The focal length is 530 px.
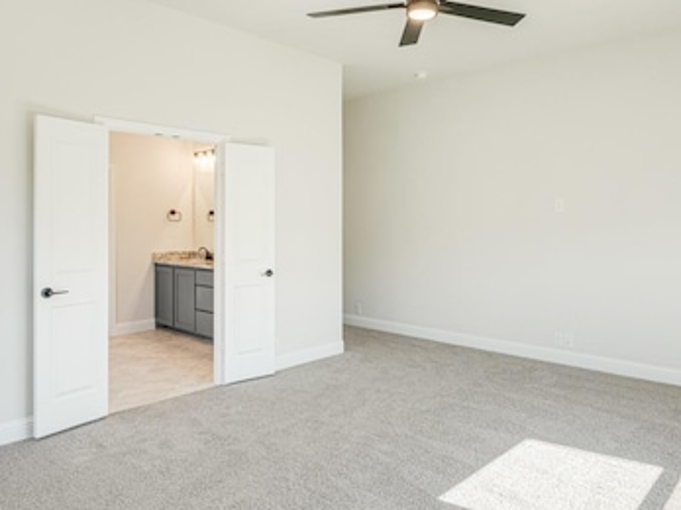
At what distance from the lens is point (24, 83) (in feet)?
11.9

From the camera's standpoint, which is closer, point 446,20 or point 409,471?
point 409,471

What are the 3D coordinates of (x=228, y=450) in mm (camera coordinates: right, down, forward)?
(-672, 1194, 3435)

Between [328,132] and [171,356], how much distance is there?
285 cm

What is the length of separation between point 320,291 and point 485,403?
2.09 metres

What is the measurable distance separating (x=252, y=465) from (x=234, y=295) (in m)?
1.84

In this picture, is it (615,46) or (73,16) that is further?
(615,46)

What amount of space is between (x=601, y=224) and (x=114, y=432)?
14.3ft

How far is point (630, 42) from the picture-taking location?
14.8 feet

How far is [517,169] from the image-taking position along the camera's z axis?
544 centimetres

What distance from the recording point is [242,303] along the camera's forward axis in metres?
4.84

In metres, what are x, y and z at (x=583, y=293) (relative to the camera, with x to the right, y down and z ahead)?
(2.38, 0.36, 5.00)

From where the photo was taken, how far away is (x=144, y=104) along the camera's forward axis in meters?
4.17

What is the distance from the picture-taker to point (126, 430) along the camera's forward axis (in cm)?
380

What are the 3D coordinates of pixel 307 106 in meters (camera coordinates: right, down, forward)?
(-0.31, -1.50, 5.30)

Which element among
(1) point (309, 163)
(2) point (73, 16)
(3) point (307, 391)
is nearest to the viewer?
(2) point (73, 16)

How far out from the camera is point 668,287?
14.6 feet

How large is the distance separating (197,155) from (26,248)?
3.95m

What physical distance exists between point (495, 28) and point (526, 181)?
168 centimetres

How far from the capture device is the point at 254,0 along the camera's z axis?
4.01 m

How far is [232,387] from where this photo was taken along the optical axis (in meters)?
4.70

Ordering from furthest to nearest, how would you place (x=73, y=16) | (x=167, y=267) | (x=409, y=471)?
(x=167, y=267), (x=73, y=16), (x=409, y=471)

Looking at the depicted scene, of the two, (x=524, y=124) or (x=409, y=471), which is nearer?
(x=409, y=471)
